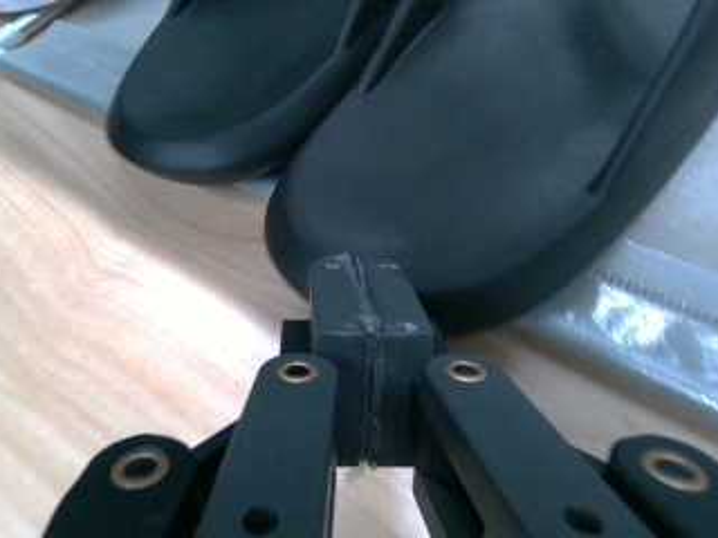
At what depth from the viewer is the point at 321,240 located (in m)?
0.128

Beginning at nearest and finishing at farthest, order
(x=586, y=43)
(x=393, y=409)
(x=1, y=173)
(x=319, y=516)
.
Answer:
(x=319, y=516), (x=393, y=409), (x=586, y=43), (x=1, y=173)

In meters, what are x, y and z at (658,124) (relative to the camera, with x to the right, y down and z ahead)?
(0.078, -0.038, 0.134)

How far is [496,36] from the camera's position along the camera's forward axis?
17.4cm

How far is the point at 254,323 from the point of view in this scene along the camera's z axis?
159mm

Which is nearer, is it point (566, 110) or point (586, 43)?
point (566, 110)

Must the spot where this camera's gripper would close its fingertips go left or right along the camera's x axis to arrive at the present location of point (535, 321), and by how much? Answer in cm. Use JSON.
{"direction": "right", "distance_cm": 5.2}

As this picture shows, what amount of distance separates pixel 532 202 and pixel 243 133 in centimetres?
9.1

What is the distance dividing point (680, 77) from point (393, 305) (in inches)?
4.21

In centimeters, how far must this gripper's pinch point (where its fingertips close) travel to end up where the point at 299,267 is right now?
2.2

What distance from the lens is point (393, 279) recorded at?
0.094 metres

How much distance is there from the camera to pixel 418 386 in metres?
0.078

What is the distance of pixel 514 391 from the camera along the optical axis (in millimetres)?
69

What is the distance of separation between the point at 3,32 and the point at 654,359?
340 millimetres

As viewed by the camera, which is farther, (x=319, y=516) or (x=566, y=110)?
(x=566, y=110)

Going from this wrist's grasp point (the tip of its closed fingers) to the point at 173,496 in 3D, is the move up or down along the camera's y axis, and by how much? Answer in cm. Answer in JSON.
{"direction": "down", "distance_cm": 1.8}

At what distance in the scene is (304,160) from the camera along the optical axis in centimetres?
14.4

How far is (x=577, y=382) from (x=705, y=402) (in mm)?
29

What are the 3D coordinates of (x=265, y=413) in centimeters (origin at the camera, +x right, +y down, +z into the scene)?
(-1.2, 1.8, 6.1)

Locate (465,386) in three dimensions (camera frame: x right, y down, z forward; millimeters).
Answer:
(15, 16, 70)

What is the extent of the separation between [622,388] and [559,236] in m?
0.049

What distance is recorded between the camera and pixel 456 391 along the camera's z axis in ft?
0.224

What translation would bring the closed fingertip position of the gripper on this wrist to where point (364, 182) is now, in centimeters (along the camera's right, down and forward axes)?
(0.3, -3.1, 2.5)

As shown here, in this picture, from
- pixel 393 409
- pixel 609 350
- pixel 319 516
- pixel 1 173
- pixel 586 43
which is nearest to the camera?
pixel 319 516

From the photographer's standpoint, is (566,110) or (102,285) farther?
(102,285)

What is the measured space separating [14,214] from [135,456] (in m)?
0.190

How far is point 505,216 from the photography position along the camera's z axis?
5.07 inches
